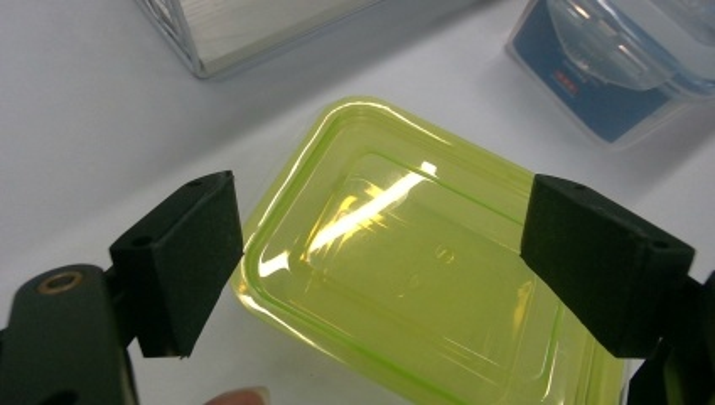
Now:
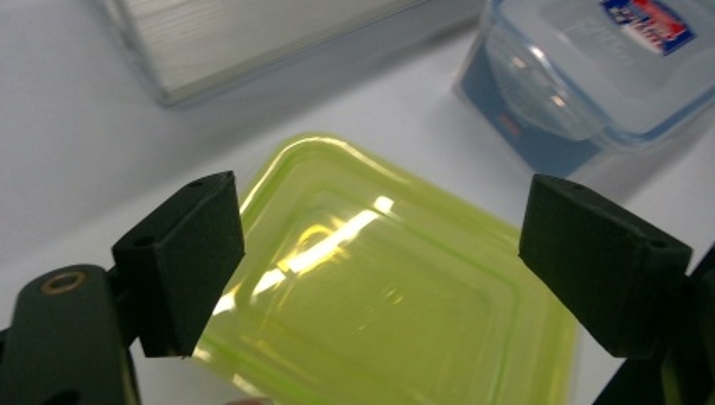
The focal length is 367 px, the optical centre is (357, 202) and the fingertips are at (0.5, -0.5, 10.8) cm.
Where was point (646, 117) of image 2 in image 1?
out of view
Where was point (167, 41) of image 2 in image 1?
[202, 13]
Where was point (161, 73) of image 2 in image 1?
[196, 45]
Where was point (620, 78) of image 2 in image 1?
[693, 23]
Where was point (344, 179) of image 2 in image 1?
[391, 141]
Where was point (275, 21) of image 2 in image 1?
out of view
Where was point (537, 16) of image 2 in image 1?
out of view
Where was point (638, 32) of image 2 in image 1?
out of view
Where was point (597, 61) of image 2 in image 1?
[667, 8]
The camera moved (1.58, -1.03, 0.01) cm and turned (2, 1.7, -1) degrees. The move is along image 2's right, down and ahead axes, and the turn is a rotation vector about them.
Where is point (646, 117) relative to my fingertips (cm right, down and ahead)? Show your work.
In image 1: out of view, so can't triangulate
Depth ≈ 19.2 cm
Right of the camera ≈ 15.3 cm
Down from the camera ≈ -4.5 cm
Offset = (right, down, depth) − fingertips = (15.3, -4.5, 19.2) − (0.5, -0.5, 10.8) = (14.8, -4.0, 8.4) cm
Between the fingers? no
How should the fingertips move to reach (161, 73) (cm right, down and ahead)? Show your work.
In image 1: (196, 45)
Lens distortion: small
With the camera's turn undone = (196, 45) rotated by (-2, -1.7, 1) degrees = (188, 55)
Disparity in x = 188 − 161 = 27 px
Pixels from centre = 188 − 357 = -169 px
Depth = (focal length × move right − pixels from centre × move ahead) ÷ disparity = (367 × 1.58 − (-169) × 0.01) ÷ 27 = (579.86 − (-1.69)) ÷ 27 = 581.55 ÷ 27 = 21.5 cm
Right of the camera ≈ -11.6 cm
Down from the camera ≈ -7.7 cm
Offset = (right, down, depth) − fingertips = (-11.6, -7.7, 21.5) − (0.5, -0.5, 10.8) = (-12.1, -7.2, 10.7) cm
Between the fingers? no
